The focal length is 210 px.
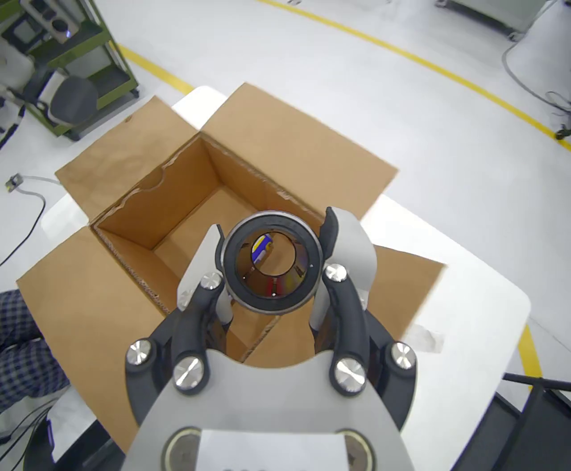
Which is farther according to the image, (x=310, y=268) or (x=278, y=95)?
(x=278, y=95)

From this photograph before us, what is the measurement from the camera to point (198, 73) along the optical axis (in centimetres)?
159.6

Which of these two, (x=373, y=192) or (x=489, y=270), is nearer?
(x=373, y=192)

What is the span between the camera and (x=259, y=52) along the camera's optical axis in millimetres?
1727

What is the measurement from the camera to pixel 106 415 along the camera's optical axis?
0.695 feet

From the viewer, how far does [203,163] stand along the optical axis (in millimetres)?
407

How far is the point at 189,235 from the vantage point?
1.504 feet

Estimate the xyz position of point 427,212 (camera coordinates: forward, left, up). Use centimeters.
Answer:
(117.7, -84.9, 8.7)

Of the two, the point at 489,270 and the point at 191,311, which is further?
the point at 489,270

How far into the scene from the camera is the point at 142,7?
2013 mm

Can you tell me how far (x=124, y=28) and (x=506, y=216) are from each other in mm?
3429

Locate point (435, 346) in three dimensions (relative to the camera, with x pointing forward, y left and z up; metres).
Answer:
(0.375, -0.293, -0.222)

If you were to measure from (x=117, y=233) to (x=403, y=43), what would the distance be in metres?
2.64

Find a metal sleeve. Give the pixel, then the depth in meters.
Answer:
(273,304), 0.098 meters

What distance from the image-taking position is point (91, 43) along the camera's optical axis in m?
1.03

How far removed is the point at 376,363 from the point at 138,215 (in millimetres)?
404

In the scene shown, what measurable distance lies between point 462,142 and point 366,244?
1847 millimetres

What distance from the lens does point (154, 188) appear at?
0.35 meters
